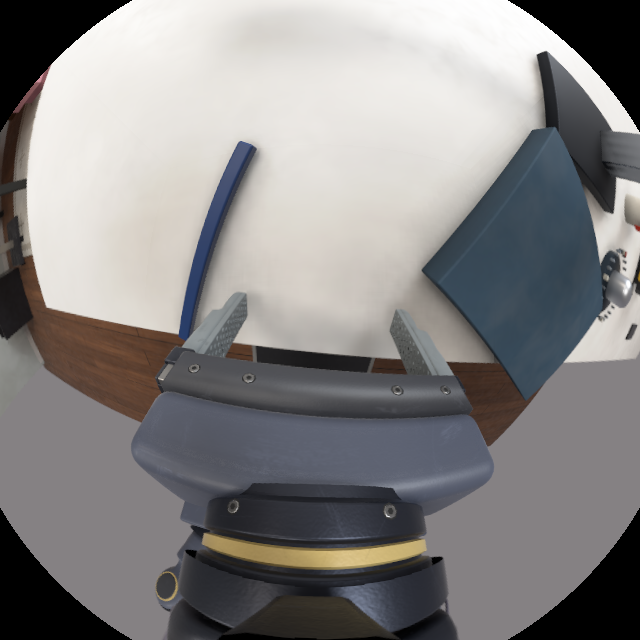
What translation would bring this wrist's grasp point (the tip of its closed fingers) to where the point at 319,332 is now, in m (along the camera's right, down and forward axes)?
(-0.001, 0.017, 0.031)

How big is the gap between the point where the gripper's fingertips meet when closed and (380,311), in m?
0.05

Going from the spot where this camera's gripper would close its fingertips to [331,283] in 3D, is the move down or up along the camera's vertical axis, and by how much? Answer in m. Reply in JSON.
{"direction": "up", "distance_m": 0.023}

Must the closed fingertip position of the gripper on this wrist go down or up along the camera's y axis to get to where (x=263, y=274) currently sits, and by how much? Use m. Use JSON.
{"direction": "up", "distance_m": 0.030}

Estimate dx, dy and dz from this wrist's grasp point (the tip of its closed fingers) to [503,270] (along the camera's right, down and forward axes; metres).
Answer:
(0.139, -0.032, -0.037)

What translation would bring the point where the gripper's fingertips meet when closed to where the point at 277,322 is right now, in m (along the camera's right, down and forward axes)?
(-0.037, 0.008, 0.027)

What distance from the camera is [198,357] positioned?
0.242ft

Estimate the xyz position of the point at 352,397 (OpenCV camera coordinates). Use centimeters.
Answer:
(1.0, 2.5, 6.7)

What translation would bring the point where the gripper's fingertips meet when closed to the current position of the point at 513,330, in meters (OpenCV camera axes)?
(0.180, 0.016, -0.010)

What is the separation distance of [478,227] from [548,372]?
25.7 centimetres

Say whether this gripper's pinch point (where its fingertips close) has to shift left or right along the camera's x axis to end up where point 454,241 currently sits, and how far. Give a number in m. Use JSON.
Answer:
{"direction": "right", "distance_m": 0.100}

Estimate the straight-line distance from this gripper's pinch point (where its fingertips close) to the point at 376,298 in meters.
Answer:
0.05

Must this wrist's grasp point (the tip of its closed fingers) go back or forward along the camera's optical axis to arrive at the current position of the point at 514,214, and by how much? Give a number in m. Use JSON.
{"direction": "back", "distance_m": 0.059}

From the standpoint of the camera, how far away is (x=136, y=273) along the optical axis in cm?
16.6

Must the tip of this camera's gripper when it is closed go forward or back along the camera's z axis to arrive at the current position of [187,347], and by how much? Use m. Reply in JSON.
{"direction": "back", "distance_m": 0.069}

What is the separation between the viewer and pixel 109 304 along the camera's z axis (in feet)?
0.60

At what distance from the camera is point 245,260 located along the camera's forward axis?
0.16 meters

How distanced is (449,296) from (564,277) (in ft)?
0.50

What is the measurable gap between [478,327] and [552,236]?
113mm

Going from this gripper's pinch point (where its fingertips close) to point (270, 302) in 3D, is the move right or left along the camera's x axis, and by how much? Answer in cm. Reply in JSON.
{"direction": "left", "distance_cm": 4.1}
